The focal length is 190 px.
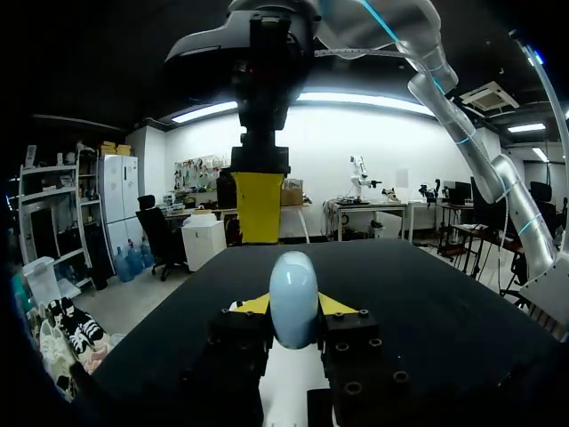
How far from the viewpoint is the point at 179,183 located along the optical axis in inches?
121.90

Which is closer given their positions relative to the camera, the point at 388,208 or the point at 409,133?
the point at 388,208

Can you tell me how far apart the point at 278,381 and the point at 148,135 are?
161.56 inches

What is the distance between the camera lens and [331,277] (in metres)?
0.418

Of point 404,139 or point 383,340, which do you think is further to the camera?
point 404,139

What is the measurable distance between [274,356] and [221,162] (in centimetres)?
333.1

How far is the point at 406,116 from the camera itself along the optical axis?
2.764 m

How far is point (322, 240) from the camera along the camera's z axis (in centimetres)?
322.9

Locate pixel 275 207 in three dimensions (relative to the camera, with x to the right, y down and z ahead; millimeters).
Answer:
(-11, -8, 91)

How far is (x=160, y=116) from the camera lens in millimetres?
2472

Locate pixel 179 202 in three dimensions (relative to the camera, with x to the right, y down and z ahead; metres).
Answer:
(-2.206, -0.404, 2.984)

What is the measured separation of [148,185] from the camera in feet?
8.589

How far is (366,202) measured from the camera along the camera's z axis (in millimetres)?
2319

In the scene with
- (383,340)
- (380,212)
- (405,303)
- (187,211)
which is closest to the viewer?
(383,340)

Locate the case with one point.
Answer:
(293, 298)

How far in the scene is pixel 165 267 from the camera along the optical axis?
6.622 ft

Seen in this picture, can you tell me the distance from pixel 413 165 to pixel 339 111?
66.16 inches

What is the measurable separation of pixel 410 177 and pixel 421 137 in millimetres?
934
